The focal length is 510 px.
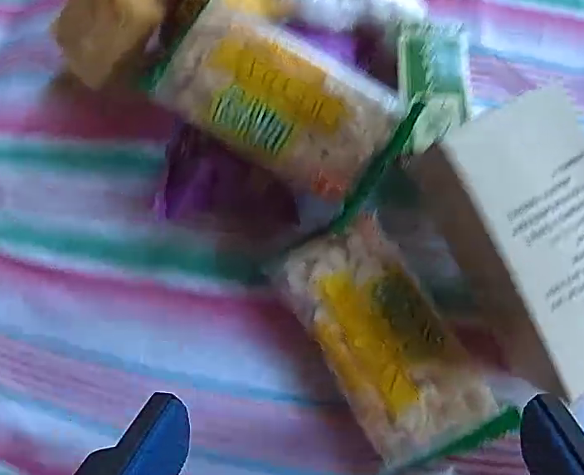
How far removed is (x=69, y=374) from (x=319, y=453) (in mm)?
125

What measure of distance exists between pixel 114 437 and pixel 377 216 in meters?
0.154

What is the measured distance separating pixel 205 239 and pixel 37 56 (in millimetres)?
185

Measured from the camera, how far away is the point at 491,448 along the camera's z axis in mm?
182

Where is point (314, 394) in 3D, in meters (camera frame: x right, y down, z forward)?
(0.009, 0.064, 0.201)

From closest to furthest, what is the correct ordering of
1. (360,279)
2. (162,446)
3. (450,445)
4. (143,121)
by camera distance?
(162,446) < (450,445) < (360,279) < (143,121)

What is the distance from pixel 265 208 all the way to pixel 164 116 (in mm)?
87

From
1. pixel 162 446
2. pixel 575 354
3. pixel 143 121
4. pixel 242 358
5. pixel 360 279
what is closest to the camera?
pixel 162 446

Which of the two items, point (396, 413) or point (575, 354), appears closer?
point (575, 354)

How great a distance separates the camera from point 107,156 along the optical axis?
255mm

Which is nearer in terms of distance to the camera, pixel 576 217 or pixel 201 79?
pixel 576 217

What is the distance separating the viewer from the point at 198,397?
0.689 feet

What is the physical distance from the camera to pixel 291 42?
0.193 meters

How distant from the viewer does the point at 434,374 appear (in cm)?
17.8

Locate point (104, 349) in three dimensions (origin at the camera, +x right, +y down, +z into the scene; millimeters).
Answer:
(-89, 51, 224)

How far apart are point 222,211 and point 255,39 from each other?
79 millimetres

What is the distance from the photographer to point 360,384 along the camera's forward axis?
18.2cm

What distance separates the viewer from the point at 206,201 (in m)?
0.214

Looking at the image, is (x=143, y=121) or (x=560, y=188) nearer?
(x=560, y=188)

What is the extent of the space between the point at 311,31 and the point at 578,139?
13.1cm

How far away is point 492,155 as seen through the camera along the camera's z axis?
14.0 cm

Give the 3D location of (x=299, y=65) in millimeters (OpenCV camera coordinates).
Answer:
(2, -66, 189)

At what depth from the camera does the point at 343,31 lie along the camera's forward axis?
22.1 cm
